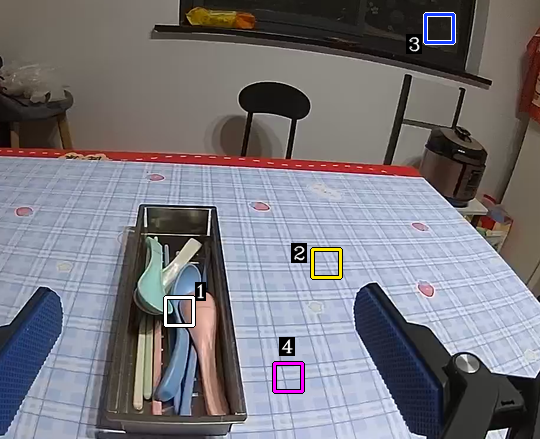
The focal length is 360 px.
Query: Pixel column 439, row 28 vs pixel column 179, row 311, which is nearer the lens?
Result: Pixel column 179, row 311 sits closer.
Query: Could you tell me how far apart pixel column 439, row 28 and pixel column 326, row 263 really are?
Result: About 160.2 cm, straight-line.
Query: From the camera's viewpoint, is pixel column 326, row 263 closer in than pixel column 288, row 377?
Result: no
